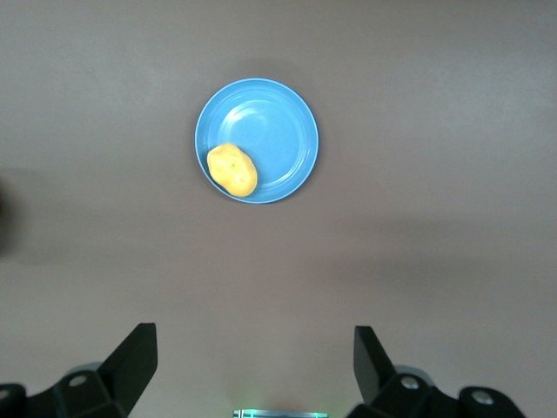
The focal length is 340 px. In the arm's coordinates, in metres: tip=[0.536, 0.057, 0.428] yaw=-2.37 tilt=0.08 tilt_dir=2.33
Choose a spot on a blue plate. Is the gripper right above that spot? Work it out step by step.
Blue plate: pixel (259, 115)
Where the gripper would land: (271, 198)
Gap right in the image ≈ -0.018 m
Gap up in the image ≈ 0.138 m
Image right, in the arm's axes = (cos(yaw), sin(yaw)) = (cos(-2.37), sin(-2.37)) = (-0.717, -0.697)
Image up, in the arm's axes = (-sin(yaw), cos(yaw)) = (0.697, -0.717)
Move = gap right · image right + gap up · image up = -0.018 · (-0.717, -0.697) + 0.138 · (0.697, -0.717) = (0.109, -0.086) m
Target = tip + move = (0.536, 0.057) + (0.109, -0.086) = (0.645, -0.029) m
Distance to move = √(0.109² + (-0.086)²) = 0.139 m
Lined up (within 0.02 m)? 0.139 ≥ 0.02, so no
